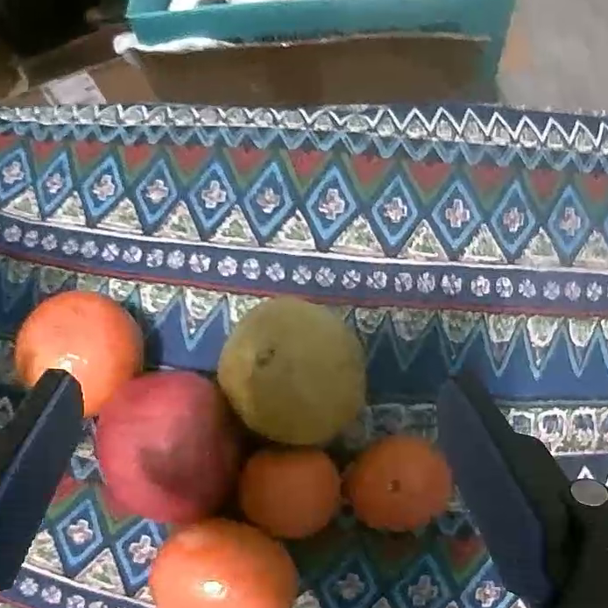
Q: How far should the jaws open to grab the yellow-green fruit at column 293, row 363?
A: 59 millimetres
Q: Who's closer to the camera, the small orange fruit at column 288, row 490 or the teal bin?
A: the small orange fruit
